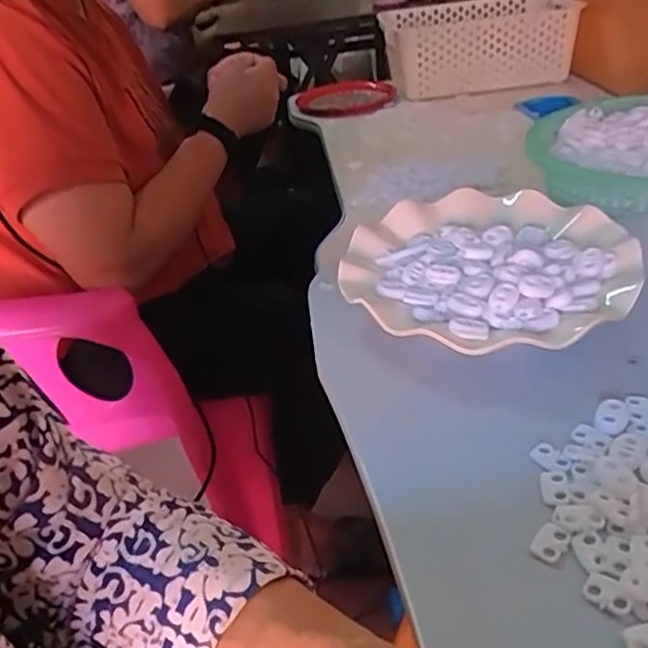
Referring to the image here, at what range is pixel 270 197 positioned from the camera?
108.6 centimetres

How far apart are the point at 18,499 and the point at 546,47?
3.686 feet

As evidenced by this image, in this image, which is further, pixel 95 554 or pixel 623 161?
pixel 623 161

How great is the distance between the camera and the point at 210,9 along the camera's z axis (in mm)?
2548

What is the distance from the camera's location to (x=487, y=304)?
38.4cm

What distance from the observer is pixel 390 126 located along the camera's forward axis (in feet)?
3.289

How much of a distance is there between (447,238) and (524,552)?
0.786ft

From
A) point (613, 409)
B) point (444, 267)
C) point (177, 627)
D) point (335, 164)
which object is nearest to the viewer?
point (177, 627)

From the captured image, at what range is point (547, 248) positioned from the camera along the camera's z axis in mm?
429

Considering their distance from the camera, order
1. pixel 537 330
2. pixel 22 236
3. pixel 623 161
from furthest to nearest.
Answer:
pixel 22 236 > pixel 623 161 > pixel 537 330

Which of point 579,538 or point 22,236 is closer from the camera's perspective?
point 579,538

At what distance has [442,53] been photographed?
3.839 ft

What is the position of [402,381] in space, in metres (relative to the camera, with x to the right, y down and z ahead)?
(0.044, 0.032, 0.369)

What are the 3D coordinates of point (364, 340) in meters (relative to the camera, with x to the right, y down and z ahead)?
(0.024, 0.010, 0.396)

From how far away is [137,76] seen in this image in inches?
36.08

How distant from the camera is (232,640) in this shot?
0.783ft

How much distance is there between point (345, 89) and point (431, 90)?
0.170 metres

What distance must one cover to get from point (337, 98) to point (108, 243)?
64.3cm

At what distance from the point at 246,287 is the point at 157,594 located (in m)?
0.890

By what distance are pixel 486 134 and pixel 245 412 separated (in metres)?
0.519

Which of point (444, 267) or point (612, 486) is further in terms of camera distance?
point (444, 267)

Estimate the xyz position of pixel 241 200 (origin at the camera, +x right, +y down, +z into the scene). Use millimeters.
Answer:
(-141, -211, 1130)

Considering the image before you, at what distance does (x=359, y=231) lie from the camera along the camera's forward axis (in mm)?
467
